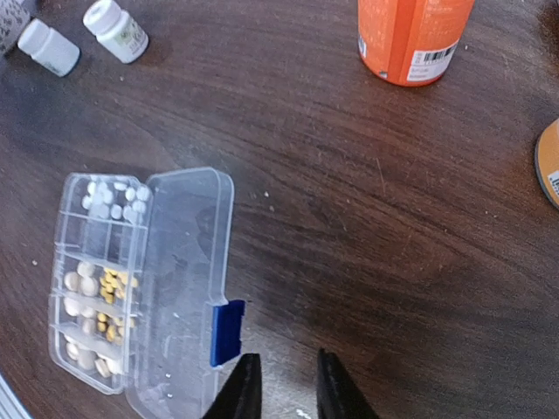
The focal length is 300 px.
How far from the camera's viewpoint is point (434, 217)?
0.127m

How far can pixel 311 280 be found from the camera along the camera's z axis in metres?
0.134

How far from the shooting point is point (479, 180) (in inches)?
4.93

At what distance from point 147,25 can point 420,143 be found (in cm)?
22.4

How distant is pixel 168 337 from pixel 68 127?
0.184 metres

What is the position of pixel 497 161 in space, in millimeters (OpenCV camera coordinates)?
(110, -23, 125)

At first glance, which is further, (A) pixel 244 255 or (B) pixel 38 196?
(B) pixel 38 196

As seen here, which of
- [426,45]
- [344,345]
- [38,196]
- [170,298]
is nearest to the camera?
[426,45]

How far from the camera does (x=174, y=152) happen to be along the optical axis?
0.533 ft

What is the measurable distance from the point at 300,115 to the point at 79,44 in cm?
25.2

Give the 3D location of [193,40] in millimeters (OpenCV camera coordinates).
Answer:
(-63, -117, 178)

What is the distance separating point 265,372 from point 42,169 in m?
0.234

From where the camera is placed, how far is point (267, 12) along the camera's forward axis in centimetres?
17.0

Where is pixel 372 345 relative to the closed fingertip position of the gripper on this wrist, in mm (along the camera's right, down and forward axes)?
(39, 9, 31)

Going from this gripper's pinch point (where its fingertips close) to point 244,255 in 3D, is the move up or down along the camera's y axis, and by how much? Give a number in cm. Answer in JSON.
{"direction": "up", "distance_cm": 3.1}

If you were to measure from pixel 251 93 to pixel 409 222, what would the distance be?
10.8 centimetres

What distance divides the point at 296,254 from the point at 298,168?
4.2cm

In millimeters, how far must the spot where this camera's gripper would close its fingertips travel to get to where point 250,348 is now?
47

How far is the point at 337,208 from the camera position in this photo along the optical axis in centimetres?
13.8

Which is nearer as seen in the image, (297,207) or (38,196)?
(297,207)

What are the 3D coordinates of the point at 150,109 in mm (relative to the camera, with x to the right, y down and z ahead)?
(-87, -64, 173)

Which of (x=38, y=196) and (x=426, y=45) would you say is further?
(x=38, y=196)

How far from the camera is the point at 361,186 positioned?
0.451 feet

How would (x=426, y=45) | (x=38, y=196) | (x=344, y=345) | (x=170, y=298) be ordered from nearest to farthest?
(x=426, y=45), (x=344, y=345), (x=170, y=298), (x=38, y=196)

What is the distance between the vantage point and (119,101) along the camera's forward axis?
0.599ft

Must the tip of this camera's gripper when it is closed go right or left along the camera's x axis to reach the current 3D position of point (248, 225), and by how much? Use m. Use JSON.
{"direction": "left", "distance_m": 0.019}

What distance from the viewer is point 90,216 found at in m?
0.160
